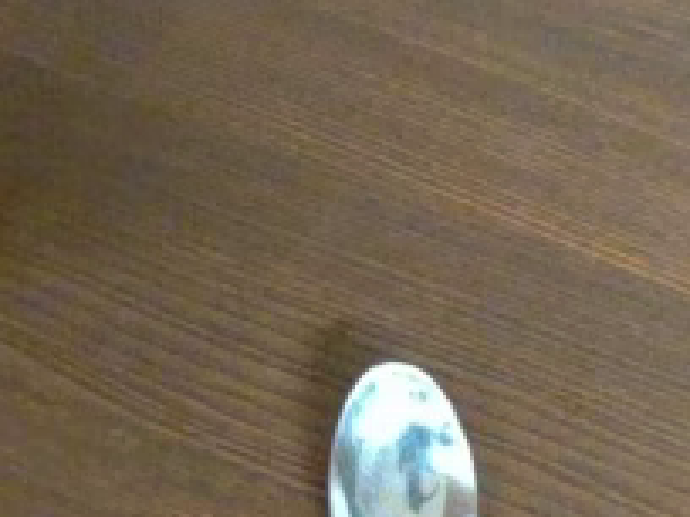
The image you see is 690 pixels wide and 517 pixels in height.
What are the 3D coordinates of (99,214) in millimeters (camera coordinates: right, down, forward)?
(-78, -13, 358)

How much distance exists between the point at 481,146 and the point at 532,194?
0.081ft

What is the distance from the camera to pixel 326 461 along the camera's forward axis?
1.031 feet

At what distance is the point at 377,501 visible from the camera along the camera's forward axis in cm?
29.1

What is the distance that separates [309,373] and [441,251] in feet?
0.198

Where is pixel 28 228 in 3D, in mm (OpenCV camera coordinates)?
(-100, -9, 355)

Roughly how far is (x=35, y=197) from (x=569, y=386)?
0.180 metres

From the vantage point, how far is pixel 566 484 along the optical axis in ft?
1.020

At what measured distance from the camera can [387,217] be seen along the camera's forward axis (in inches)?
14.14

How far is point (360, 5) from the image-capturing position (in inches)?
16.08

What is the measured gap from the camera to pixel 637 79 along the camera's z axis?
15.46 inches

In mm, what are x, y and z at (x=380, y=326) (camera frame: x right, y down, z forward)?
(11, 21, 338)

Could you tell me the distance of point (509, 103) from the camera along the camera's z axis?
1.266ft

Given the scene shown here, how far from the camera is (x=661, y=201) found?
36.5cm

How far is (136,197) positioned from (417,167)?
0.092m

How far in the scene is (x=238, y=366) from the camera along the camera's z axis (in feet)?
1.080

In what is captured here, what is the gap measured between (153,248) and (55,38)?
0.095 m

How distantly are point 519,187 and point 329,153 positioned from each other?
0.064m
